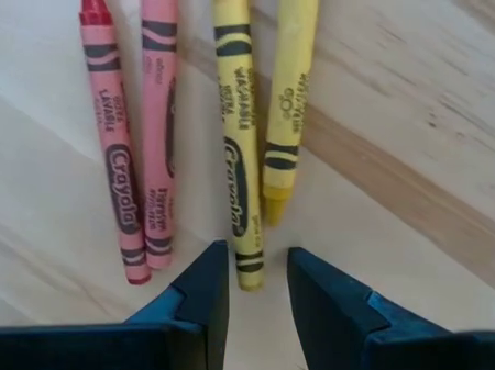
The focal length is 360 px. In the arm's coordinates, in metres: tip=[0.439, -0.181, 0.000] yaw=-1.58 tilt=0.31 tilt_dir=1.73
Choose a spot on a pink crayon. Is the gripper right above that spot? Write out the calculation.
Pink crayon: at (158, 143)
Going straight down, the gripper lands at: (267, 258)
Gap right in the image ≈ -0.031 m
Gap up in the image ≈ 0.035 m
Image right, in the arm's axes = (cos(yaw), sin(yaw)) = (cos(-1.58), sin(-1.58)) = (-0.009, -1.000)
Image up, in the arm's axes = (-sin(yaw), cos(yaw)) = (1.000, -0.009)
Move = gap right · image right + gap up · image up = -0.031 · (-0.009, -1.000) + 0.035 · (1.000, -0.009) = (0.035, 0.031) m
Goal = tip + move = (0.439, -0.181) + (0.035, 0.031) = (0.474, -0.150) m
Length of the move = √(0.035² + 0.031²) = 0.047 m
Lined up (within 0.02 m)? 0.047 ≥ 0.02, so no
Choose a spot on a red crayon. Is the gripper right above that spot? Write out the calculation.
Red crayon: at (113, 165)
Going straight down, the gripper lands at: (267, 258)
Gap right in the image ≈ -0.045 m
Gap up in the image ≈ 0.028 m
Image right, in the arm's axes = (cos(yaw), sin(yaw)) = (cos(-1.58), sin(-1.58)) = (-0.009, -1.000)
Image up, in the arm's axes = (-sin(yaw), cos(yaw)) = (1.000, -0.009)
Move = gap right · image right + gap up · image up = -0.045 · (-0.009, -1.000) + 0.028 · (1.000, -0.009) = (0.028, 0.045) m
Goal = tip + move = (0.439, -0.181) + (0.028, 0.045) = (0.467, -0.136) m
Length of the move = √(0.028² + 0.045²) = 0.053 m
Lined up (within 0.02 m)? 0.053 ≥ 0.02, so no
